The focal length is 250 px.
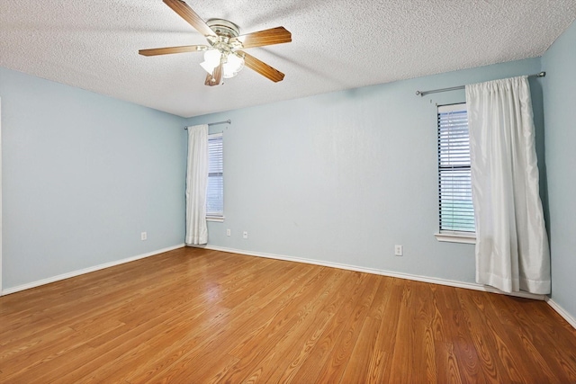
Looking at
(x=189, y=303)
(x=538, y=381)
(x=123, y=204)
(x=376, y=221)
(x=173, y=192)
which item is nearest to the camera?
(x=538, y=381)

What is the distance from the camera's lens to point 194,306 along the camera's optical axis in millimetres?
2355

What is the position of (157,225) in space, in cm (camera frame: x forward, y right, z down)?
(423, -225, 57)

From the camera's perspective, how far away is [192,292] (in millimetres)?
2656

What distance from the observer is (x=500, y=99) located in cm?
248

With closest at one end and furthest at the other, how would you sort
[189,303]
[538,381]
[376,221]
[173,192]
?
[538,381]
[189,303]
[376,221]
[173,192]

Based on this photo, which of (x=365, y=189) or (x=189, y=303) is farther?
(x=365, y=189)

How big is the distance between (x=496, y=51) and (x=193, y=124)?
4403 mm

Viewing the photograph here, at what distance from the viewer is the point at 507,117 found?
2449 mm

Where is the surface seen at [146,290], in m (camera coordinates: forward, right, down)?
(2.71, -1.57, 1.10)

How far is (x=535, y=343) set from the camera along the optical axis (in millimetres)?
1746

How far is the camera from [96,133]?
11.2 feet

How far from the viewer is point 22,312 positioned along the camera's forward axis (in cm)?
225

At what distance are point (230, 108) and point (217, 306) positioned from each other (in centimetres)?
309

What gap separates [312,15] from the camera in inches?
73.6

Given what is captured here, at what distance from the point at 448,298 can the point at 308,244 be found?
178cm

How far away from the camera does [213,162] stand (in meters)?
4.52

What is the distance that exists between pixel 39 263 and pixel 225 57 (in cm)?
322

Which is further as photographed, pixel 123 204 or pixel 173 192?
pixel 173 192

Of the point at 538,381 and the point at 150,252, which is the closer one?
the point at 538,381

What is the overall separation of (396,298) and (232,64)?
2.68 meters

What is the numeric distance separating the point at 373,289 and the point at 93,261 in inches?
146

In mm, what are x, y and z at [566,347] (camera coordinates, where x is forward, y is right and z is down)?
(1703, 1934, 1081)
